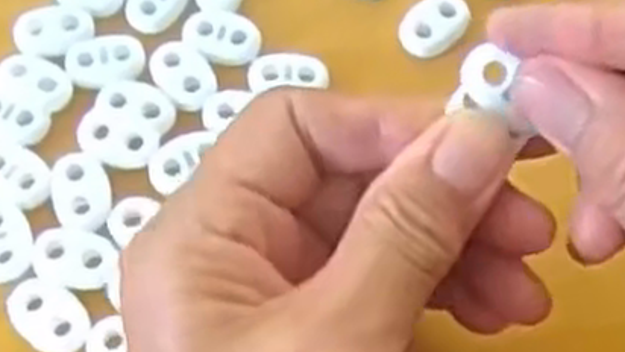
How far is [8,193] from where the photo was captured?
0.315m

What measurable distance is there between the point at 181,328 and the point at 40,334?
7.8 cm

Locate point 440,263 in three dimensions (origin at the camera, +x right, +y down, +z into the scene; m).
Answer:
(0.026, 0.018, 0.240)

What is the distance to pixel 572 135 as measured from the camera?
0.241 m

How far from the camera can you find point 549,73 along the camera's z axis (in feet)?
0.785

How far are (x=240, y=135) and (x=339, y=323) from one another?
0.157 feet

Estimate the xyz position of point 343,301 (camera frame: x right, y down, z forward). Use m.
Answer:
(0.006, 0.024, 0.231)

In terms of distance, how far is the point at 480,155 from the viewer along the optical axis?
0.246 metres

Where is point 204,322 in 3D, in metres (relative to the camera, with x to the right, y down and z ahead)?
(-0.021, 0.029, 0.233)

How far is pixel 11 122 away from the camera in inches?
12.68

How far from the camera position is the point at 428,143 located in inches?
9.67

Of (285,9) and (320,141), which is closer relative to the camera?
(320,141)

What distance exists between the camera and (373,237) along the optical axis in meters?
0.239

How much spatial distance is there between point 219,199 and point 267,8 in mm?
114

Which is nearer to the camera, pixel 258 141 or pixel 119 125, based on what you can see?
pixel 258 141

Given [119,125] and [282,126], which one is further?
[119,125]

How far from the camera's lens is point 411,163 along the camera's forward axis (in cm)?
24.5

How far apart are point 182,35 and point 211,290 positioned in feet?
0.390

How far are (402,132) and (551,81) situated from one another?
0.033 meters

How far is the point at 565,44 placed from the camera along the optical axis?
0.237 m

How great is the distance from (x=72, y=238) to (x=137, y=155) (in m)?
0.029
